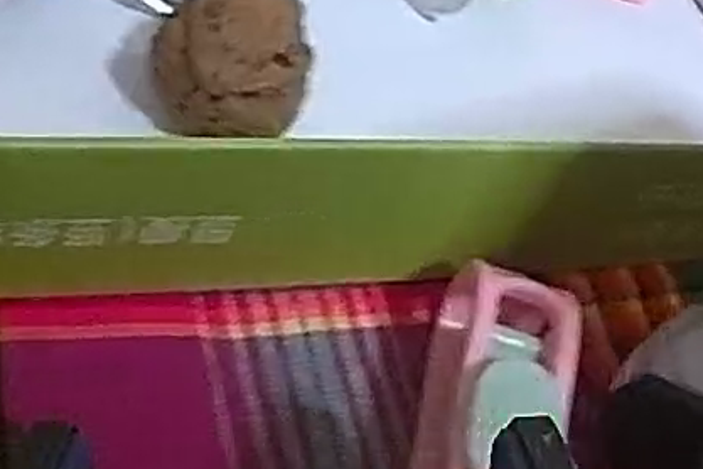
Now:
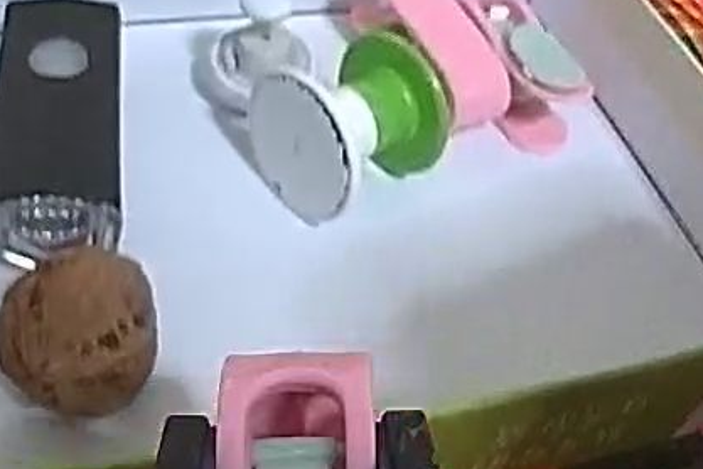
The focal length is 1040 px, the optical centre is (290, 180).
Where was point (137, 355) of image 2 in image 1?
[297, 82]
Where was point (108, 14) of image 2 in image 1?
out of view
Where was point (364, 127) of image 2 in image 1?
out of view
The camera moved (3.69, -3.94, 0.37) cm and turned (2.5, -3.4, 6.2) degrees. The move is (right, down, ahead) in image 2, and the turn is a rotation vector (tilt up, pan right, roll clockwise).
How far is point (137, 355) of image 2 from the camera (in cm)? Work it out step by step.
Match in image 1: (297, 82)
Lens distortion: small
Without the rotation = (297, 82) rotated by (-2.5, 3.4, -6.2) degrees = (350, 124)
Shift in y = 124 - 355 = -231 px
Pixels from centre = 124 - 180 = -56 px
Depth = (focal length * move down - pixels from centre * move ahead) / shift = (1040 * (-3.94) - (-56) * 0.37) / (-231) = (-4097.6 - (-20.72)) / (-231) = -4076.88 / (-231) = 17.6 cm
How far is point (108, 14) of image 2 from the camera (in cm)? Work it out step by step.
Match in image 1: out of view, so can't triangulate
Depth ≈ 23.4 cm
